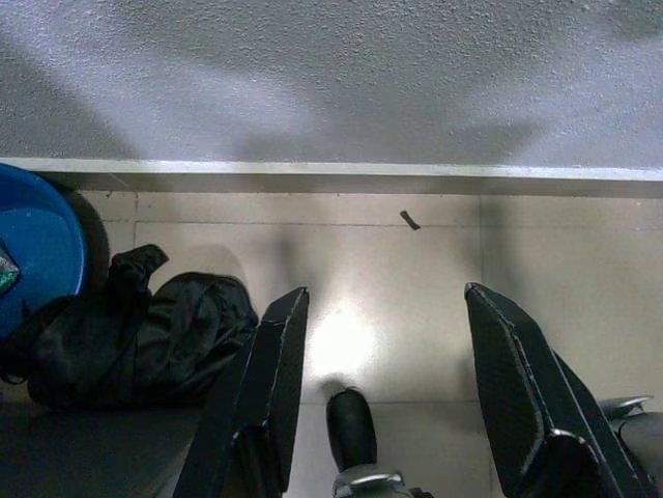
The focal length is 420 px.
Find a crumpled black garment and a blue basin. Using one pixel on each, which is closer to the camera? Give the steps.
Crumpled black garment: at (136, 336), depth ≈ 59.5 cm
Blue basin: at (36, 244), depth ≈ 66.3 cm
Comparison: 59.5 < 66.3
Closer: crumpled black garment
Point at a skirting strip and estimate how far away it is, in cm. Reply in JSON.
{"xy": [332, 171], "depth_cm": 60.6}
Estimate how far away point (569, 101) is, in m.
0.42
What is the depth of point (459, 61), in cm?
35.5
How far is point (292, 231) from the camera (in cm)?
70.1
